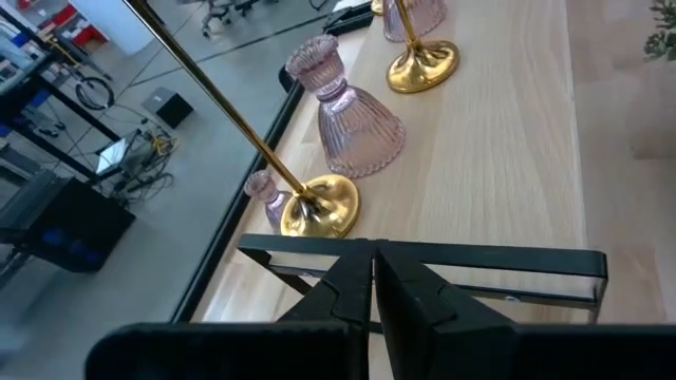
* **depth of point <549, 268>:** 13.7 cm
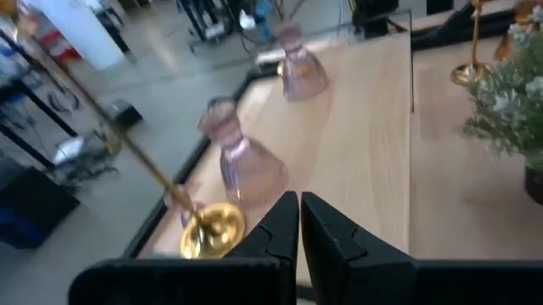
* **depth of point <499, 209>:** 32.5 cm
